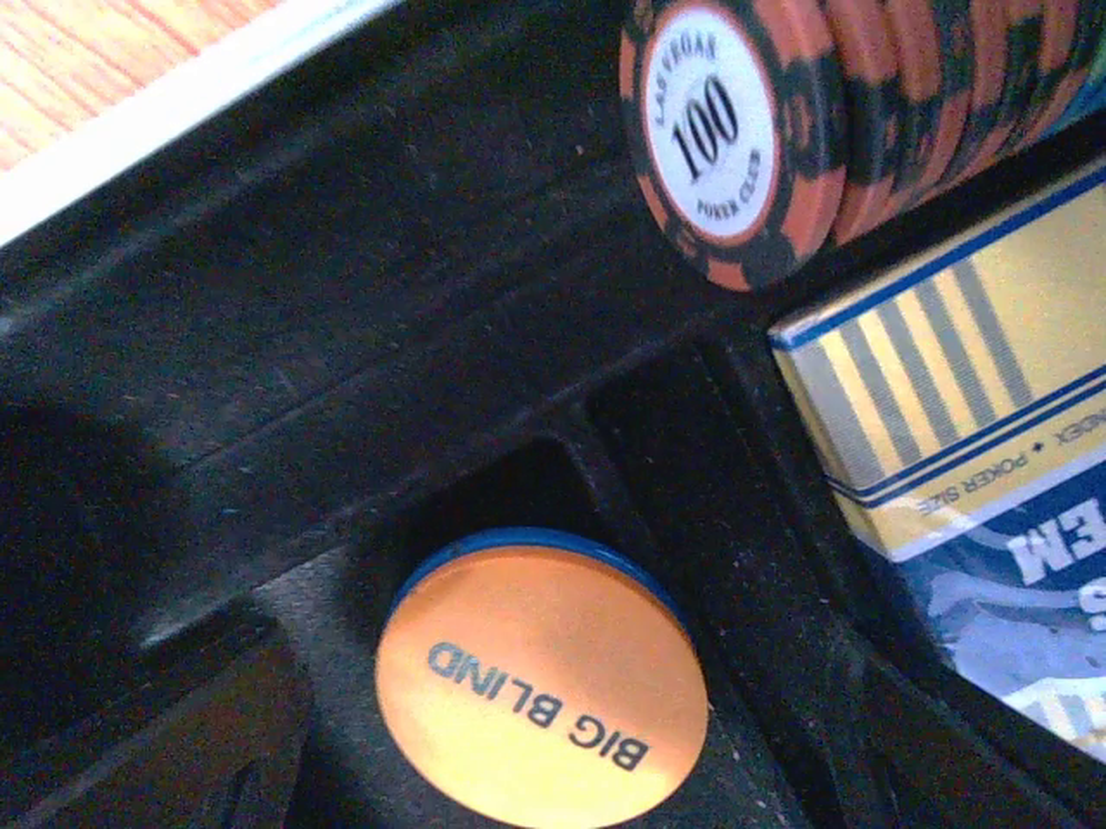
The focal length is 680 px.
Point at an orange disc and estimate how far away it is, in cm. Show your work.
Location: (543, 689)
Endpoints: (377, 678), (702, 678)
Apparent span = 702 - 377 = 325 px
Physical span ≈ 4.8 cm
Distance from the camera = focal length × physical span / apparent span = 680 × 4.8 / 325 = 10.0 cm
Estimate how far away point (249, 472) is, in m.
0.101
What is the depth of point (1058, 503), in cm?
8.6
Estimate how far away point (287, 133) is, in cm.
8.1
